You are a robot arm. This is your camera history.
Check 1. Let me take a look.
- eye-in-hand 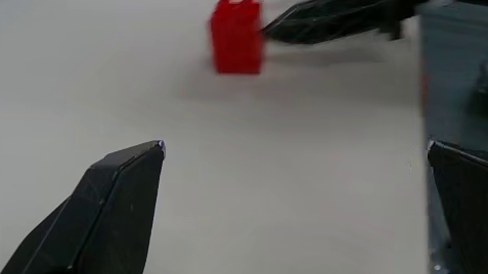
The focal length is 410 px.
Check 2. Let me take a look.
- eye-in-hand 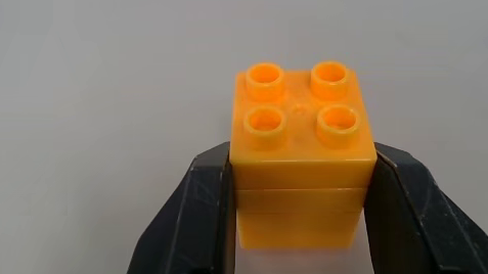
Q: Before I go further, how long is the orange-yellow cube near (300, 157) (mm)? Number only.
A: 45
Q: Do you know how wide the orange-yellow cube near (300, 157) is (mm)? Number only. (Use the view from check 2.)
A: 29
